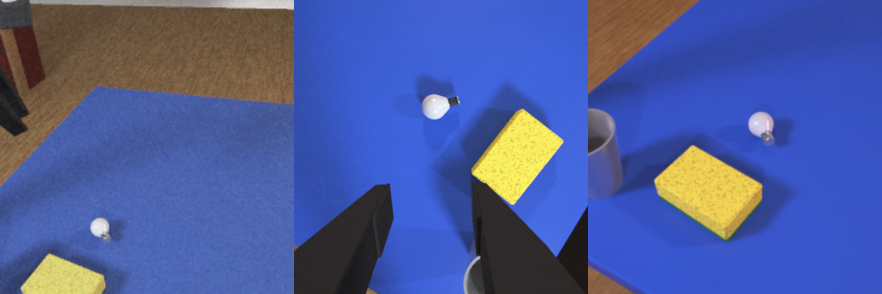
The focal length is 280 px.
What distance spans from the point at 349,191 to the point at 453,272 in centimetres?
17.7

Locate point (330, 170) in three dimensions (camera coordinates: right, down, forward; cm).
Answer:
(-14.8, 3.1, 37.9)

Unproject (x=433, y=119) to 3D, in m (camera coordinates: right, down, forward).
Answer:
(-0.009, -0.036, 0.369)

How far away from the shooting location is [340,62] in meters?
0.374

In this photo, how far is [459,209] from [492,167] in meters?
0.079

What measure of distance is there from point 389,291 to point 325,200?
15.1 cm

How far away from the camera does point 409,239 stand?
14.77 inches

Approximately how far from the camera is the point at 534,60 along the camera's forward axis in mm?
358

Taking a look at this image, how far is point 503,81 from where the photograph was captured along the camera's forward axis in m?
0.361

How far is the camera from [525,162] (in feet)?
1.082

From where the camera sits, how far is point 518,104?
0.361 meters

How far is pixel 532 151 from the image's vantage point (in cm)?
32.9

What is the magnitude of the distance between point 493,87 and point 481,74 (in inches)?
0.92

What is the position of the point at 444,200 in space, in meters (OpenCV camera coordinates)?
(0.005, 0.072, 0.371)

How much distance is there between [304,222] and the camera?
0.383 metres

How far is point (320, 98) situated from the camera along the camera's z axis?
377 millimetres
